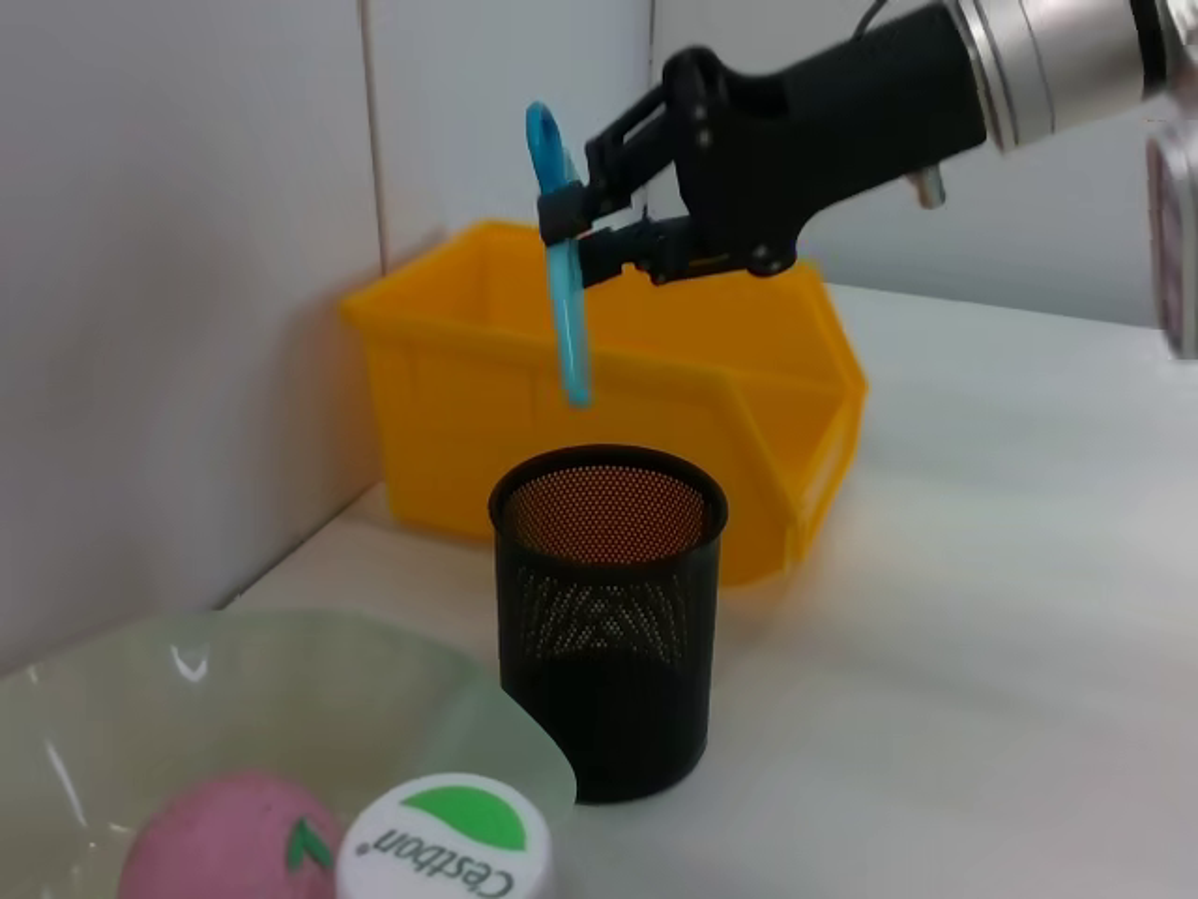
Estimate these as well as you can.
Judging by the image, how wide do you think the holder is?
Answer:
~7.5 cm
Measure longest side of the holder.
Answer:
~12.9 cm
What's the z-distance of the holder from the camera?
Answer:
~37.0 cm
